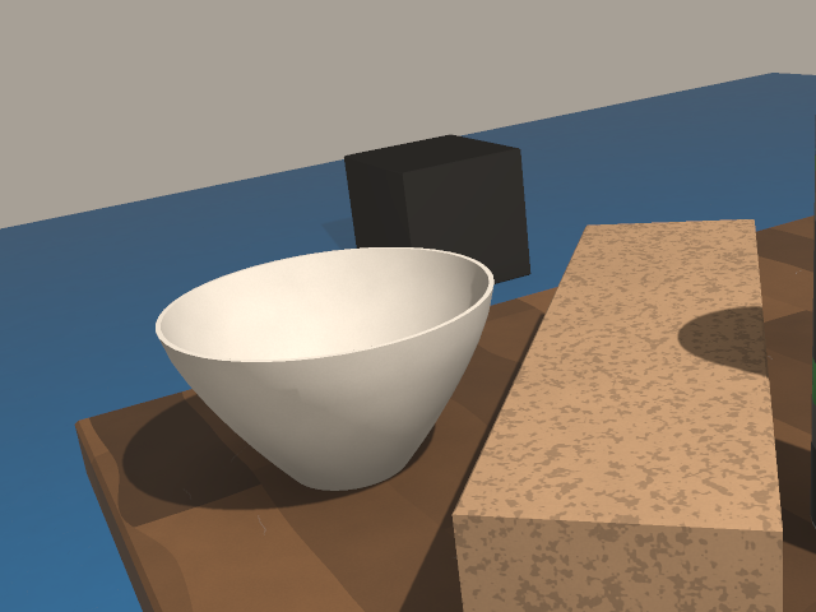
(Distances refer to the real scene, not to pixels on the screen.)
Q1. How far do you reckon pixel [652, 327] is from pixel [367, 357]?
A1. 0.101 m

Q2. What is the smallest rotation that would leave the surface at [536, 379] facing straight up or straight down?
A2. 0°

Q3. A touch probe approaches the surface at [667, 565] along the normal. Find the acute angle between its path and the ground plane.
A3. 0°

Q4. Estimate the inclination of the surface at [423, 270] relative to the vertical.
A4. 17°

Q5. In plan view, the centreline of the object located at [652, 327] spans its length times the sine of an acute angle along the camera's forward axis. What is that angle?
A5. 73°

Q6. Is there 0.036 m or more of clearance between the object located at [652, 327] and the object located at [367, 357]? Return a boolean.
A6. False

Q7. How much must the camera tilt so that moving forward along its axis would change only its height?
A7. 71°

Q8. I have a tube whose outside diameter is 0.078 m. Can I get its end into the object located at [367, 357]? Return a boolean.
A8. True

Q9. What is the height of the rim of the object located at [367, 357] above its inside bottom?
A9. 0.062 m

